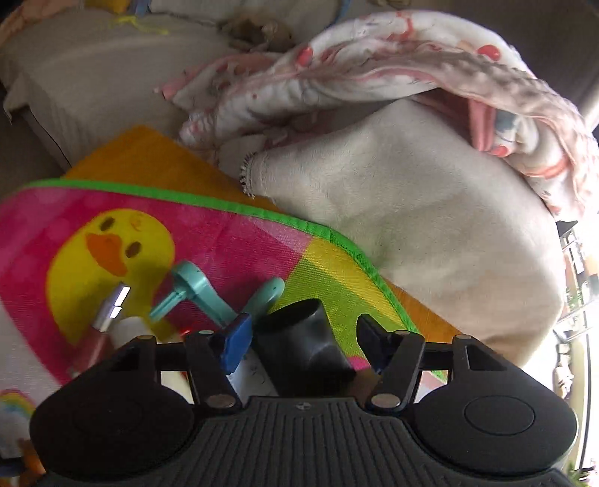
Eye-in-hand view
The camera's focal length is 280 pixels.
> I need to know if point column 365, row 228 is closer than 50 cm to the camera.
Yes.
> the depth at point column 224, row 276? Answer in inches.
7.9 in.
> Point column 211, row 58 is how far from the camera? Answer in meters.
0.494 m.
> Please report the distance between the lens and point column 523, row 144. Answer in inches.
6.3 in.
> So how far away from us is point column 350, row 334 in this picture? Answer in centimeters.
21.1 cm.
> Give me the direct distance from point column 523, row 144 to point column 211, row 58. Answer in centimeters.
61.8 cm.
